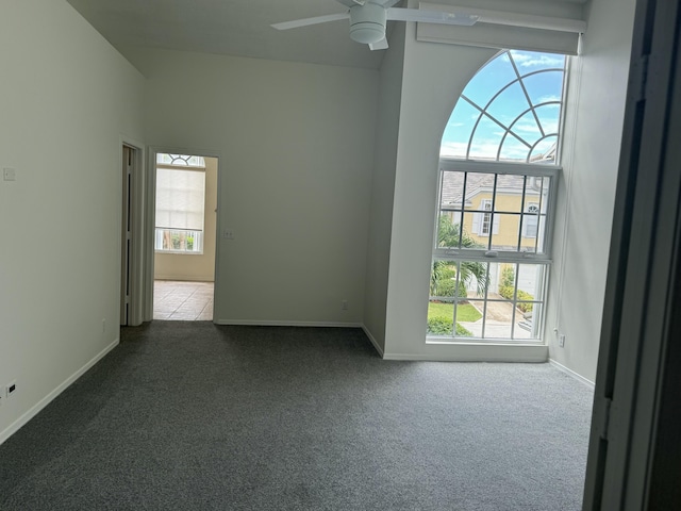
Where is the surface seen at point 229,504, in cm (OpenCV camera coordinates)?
(-55, 122, 216)

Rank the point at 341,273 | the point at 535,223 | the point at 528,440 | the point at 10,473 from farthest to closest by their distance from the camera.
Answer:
the point at 341,273 → the point at 535,223 → the point at 528,440 → the point at 10,473

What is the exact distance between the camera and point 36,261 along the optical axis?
2.96 m

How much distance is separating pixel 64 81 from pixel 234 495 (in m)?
3.08

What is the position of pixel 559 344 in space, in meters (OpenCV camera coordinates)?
(2.25, 0.91, 4.53)

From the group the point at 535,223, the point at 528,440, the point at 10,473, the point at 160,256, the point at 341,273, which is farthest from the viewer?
the point at 160,256

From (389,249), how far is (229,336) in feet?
6.91

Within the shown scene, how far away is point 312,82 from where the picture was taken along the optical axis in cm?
543

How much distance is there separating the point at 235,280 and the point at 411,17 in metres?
3.69

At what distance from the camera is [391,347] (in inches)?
177

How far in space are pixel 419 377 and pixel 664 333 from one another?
3.40 m

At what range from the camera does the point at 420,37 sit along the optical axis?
414 centimetres

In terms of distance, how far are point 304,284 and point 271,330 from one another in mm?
709

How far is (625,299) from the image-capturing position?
34.4 inches

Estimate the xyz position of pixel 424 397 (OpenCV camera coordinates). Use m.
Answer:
(0.68, 1.16, 3.59)

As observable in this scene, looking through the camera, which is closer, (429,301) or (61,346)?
(61,346)

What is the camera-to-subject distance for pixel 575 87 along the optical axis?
14.5ft

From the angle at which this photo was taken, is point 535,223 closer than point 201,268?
Yes

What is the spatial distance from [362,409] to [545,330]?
2.51 m

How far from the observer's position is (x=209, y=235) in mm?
8891

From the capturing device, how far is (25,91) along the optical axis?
2748 millimetres

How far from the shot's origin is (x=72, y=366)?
11.7ft

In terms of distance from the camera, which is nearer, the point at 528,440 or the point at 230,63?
the point at 528,440
